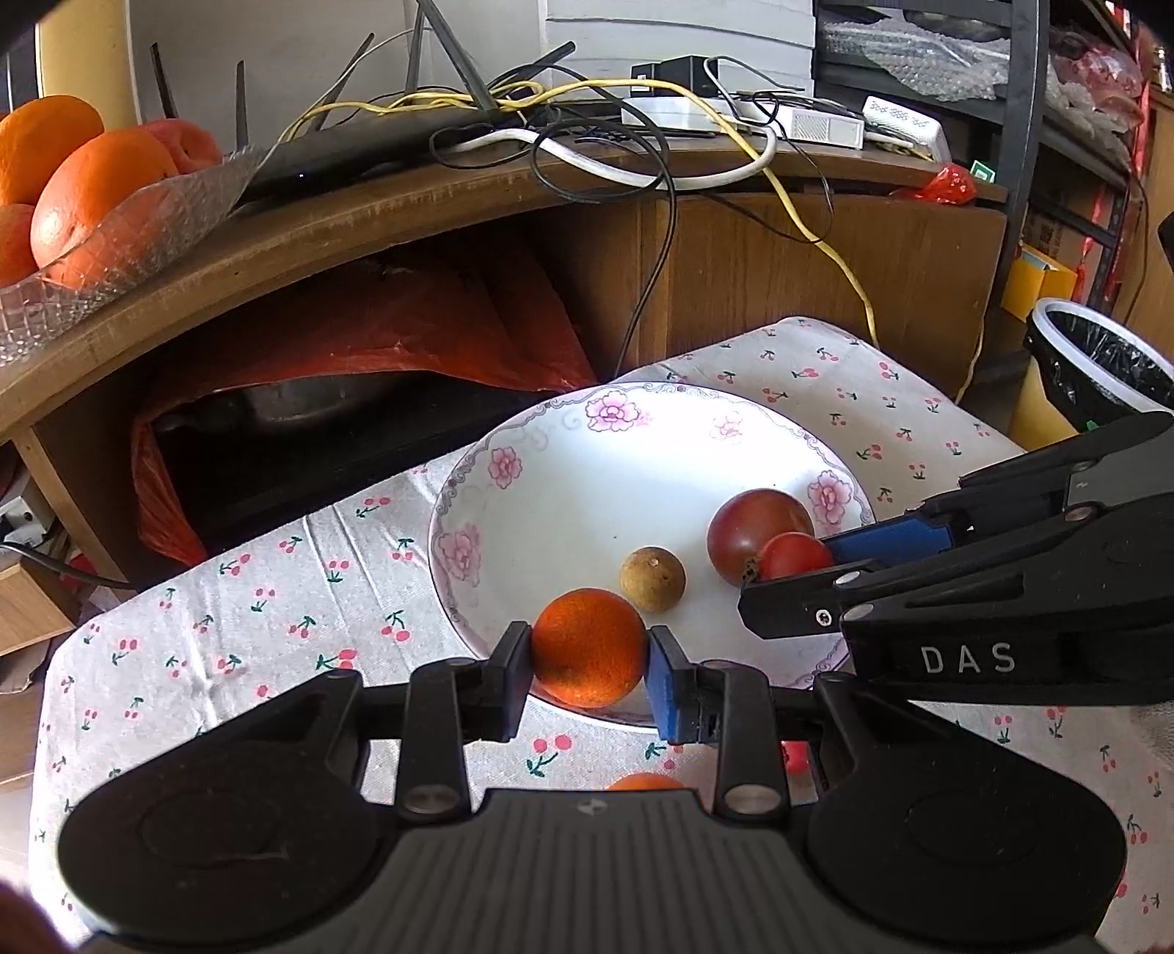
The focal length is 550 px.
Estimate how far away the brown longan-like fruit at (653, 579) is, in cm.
21.0
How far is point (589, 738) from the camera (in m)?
0.18
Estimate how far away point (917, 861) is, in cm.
4.1
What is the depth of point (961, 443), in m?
0.28
